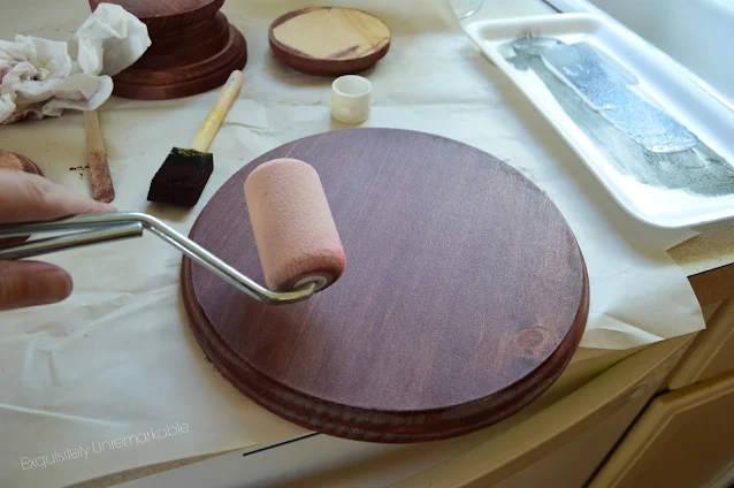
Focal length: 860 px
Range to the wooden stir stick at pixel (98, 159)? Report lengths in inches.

From where the picture was taken, the wooden stir stick at pixel (98, 159) is about 23.4 inches away.

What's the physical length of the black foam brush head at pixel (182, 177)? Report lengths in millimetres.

Measured end to end, the black foam brush head at pixel (182, 177) is approximately 52 millimetres.

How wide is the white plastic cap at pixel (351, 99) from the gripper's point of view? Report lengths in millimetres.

The estimated width of the white plastic cap at pixel (351, 99) is 30 millimetres.

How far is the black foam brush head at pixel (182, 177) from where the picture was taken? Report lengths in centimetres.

The z-distance from the camera to the black foam brush head at pixel (182, 177) is 57.4 centimetres.

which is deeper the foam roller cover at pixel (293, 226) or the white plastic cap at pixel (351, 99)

Comparing how far the foam roller cover at pixel (293, 226) and the white plastic cap at pixel (351, 99) are from the camera, the farther is the white plastic cap.

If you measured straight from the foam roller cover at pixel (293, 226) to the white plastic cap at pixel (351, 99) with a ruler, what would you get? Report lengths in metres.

The foam roller cover at pixel (293, 226) and the white plastic cap at pixel (351, 99) sit about 0.218 metres from each other.

